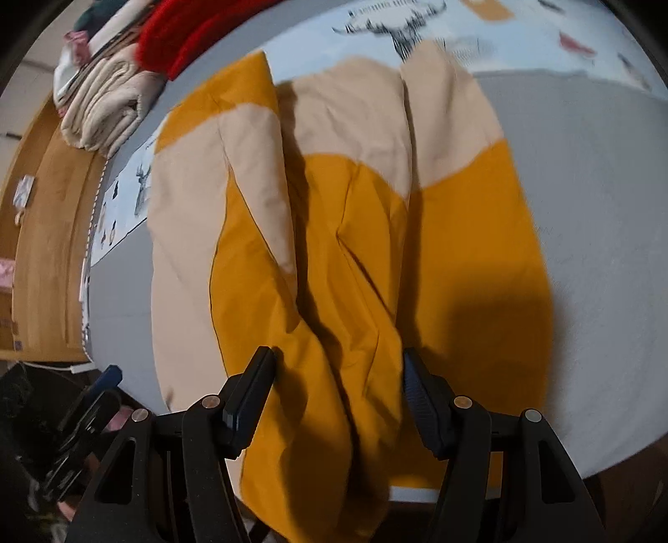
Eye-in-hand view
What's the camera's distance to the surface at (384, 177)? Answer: Approximately 13.8 centimetres.
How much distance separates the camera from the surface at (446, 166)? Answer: I'd estimate 15.7 centimetres.
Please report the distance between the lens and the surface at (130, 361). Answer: 40.5 centimetres from the camera.
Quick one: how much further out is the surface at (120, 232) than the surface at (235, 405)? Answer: About 40.6 centimetres.
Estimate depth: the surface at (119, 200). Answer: Approximately 53.3 centimetres.
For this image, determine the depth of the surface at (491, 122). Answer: Around 14.6 centimetres.
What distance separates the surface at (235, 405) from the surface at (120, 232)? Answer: 67.9 centimetres or so.
